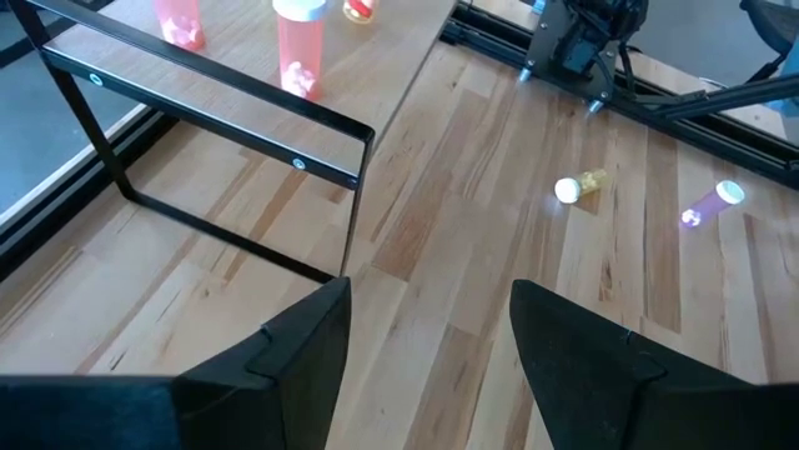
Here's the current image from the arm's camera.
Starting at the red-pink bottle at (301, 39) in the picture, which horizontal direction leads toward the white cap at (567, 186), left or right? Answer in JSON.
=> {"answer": "right"}
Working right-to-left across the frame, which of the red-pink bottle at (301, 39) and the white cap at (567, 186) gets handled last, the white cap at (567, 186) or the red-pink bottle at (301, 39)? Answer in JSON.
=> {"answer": "the red-pink bottle"}
